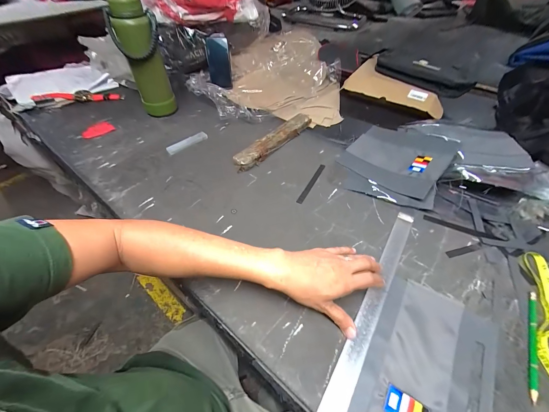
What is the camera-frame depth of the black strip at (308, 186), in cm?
55.9
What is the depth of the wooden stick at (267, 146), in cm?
63.1
